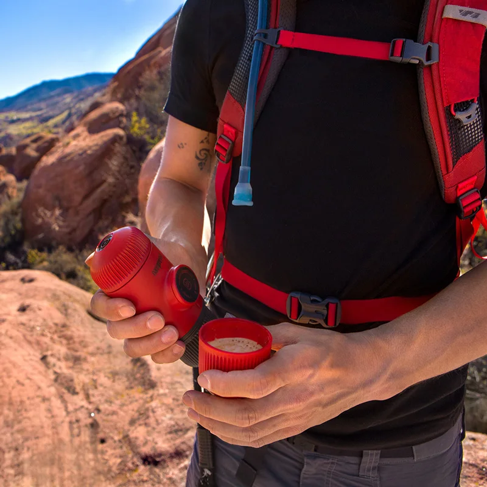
How wide must the gripper open to fit around the red webbing strap seen at (347, 307)? I need it in millimetres. Return JSON. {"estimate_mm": 21}
Would a ruler show the plastic side-release buckle seen at (313, 310) as wider than 40 mm? Return JSON. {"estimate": false}
Need the ribbed red cup's length. I need it in millimetres. Return JSON. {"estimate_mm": 66}
I'm curious how long the plastic side-release buckle seen at (313, 310) is. I need it in millimetres. Return JSON. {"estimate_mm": 59}
